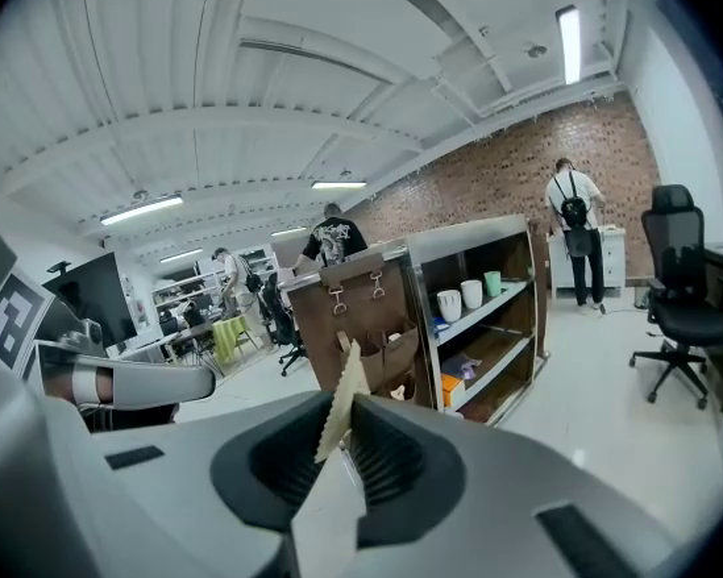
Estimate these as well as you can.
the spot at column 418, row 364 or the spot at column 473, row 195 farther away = The spot at column 473, row 195
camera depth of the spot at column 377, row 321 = 0.49 m
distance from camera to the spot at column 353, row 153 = 3.07 m
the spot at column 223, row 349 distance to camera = 2.46 m
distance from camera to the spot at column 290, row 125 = 1.79 m
